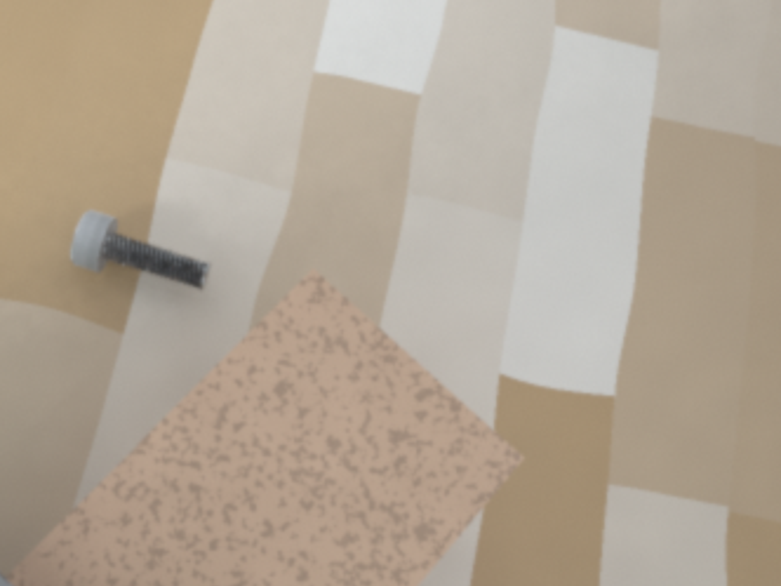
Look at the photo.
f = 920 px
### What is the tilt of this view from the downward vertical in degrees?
22

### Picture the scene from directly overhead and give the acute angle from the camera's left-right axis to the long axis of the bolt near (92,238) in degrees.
15

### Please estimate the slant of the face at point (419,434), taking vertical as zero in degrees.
90

